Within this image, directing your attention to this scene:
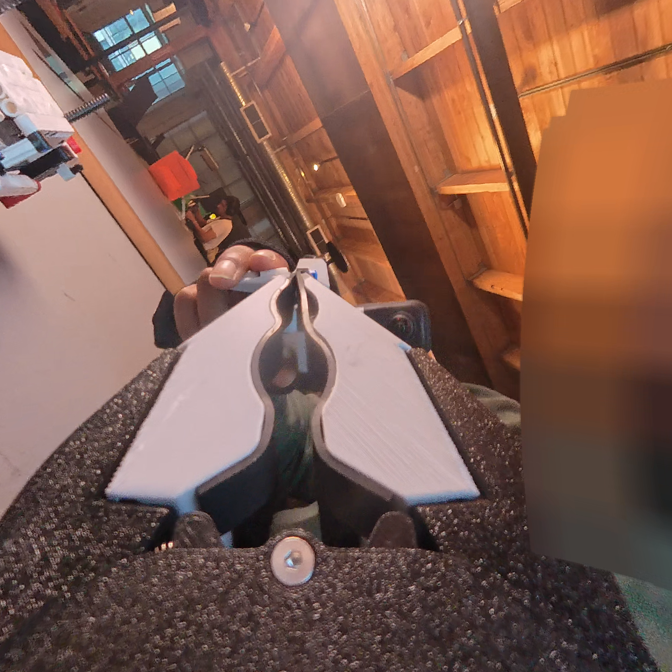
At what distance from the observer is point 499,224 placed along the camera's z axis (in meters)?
4.20

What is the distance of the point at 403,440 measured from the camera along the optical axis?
0.251 feet

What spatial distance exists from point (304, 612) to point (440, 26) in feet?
14.11

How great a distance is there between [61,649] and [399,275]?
498.0cm

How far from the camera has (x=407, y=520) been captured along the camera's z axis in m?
0.06

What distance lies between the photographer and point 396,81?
3830 millimetres

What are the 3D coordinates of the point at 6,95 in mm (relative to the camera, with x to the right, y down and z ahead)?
(-148, -108, 156)

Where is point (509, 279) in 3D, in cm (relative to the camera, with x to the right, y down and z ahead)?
(190.6, -64.7, 444.8)

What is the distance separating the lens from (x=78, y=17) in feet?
11.84

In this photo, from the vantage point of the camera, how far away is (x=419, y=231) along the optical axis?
4431mm

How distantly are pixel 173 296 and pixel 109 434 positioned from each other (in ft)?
0.70

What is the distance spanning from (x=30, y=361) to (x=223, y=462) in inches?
7.86

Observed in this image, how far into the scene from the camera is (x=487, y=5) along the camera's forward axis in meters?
2.43

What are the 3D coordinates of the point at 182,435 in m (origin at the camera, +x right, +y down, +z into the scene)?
(-0.030, 0.019, 0.073)

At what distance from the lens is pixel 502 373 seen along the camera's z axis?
201.45 inches

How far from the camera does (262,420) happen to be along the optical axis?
78mm

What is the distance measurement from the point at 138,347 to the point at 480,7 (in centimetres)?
316.0
